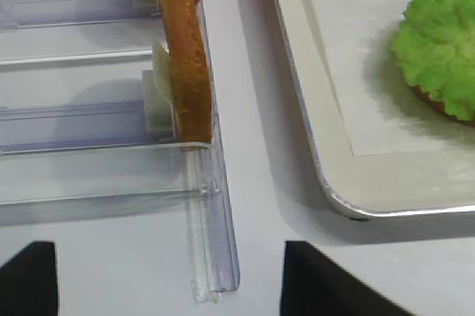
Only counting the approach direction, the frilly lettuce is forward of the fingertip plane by 20.8 centimeters.
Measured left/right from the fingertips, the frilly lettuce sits 17.6 centimeters right.
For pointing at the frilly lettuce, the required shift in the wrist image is up.
